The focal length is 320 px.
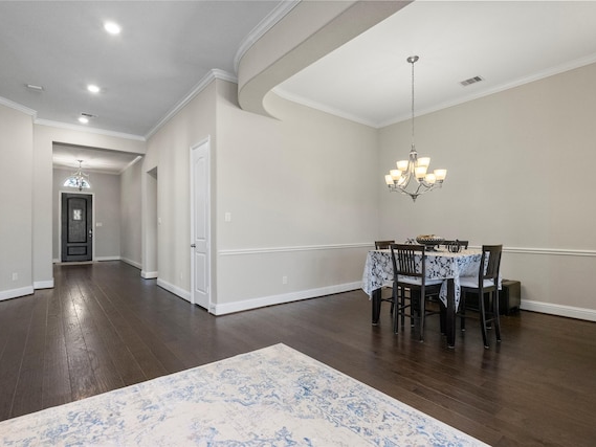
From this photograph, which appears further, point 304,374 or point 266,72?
point 266,72

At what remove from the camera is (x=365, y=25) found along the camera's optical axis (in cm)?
252

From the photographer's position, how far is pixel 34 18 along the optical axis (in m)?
2.97

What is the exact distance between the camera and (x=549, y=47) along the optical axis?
146 inches

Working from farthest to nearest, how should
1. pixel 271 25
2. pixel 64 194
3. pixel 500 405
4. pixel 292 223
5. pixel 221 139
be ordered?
pixel 64 194 → pixel 292 223 → pixel 221 139 → pixel 271 25 → pixel 500 405

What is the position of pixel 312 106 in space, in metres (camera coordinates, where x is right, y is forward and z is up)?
(0.23, 5.27, 1.90)

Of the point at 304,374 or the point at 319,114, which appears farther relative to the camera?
the point at 319,114

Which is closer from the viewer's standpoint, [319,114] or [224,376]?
[224,376]

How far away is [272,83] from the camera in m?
3.54

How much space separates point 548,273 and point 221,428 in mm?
4470

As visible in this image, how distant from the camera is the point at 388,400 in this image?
2.12 m

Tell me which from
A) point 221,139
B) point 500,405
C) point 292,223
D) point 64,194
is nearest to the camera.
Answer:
point 500,405

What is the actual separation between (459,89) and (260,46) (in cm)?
313

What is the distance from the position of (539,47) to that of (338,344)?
3.96 meters

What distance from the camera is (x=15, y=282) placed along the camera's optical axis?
16.8 ft

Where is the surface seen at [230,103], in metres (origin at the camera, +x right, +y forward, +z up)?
(-0.89, 4.28, 1.60)

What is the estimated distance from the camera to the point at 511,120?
4.61m

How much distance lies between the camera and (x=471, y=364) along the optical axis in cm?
270

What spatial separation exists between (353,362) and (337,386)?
46 cm

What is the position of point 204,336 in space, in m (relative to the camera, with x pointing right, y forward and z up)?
(-0.97, 3.35, -1.18)

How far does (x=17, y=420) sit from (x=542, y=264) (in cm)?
550

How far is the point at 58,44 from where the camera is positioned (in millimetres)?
3378

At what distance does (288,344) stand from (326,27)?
279 centimetres
